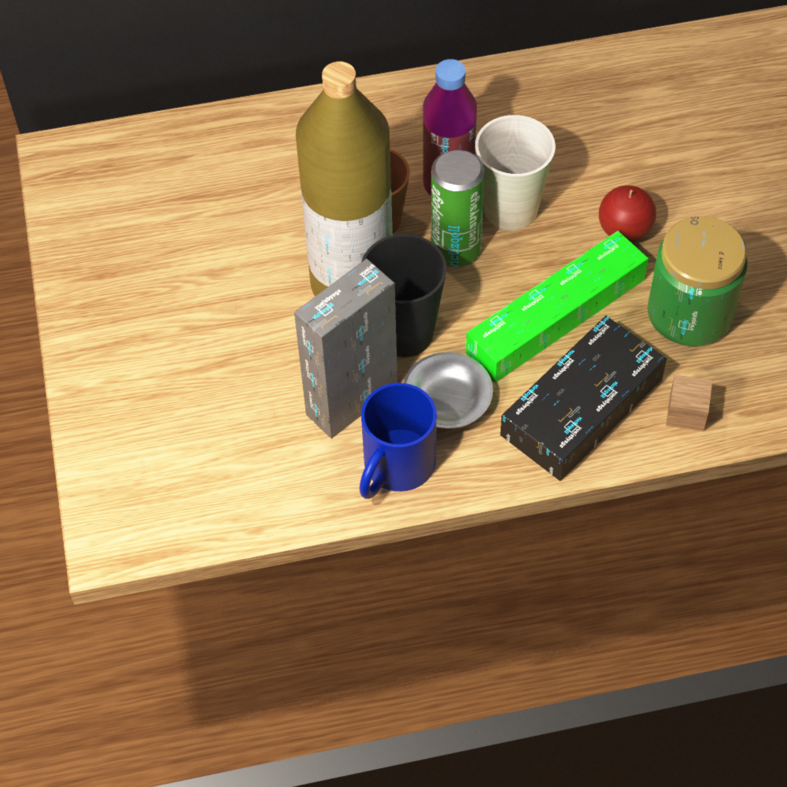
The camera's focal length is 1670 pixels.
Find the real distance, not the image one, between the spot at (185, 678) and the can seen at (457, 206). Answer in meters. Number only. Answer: 1.07
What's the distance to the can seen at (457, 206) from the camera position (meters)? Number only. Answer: 1.68
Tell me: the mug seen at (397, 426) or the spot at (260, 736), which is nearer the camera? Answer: mug seen at (397, 426)
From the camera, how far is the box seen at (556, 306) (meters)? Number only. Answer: 1.69
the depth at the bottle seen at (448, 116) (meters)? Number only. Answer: 1.71
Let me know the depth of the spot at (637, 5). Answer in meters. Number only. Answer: 2.08
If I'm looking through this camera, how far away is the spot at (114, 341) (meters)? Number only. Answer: 1.72
